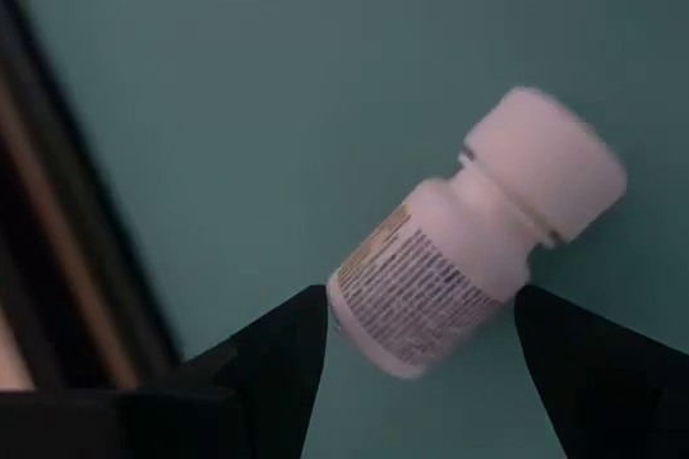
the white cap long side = 3.2 cm
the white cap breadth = 2.1 cm
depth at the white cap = 8.0 cm
